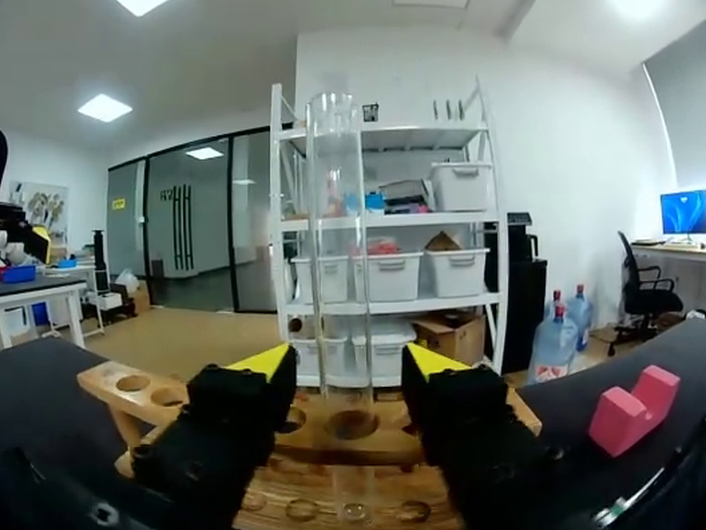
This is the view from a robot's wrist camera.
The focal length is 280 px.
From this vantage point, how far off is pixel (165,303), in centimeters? 344.9 cm
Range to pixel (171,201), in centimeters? 329.4 cm
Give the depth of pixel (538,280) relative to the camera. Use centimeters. 141.3 cm
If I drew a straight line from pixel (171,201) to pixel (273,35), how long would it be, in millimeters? 2666 mm
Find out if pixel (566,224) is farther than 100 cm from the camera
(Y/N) Y
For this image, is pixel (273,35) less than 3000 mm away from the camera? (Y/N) Y
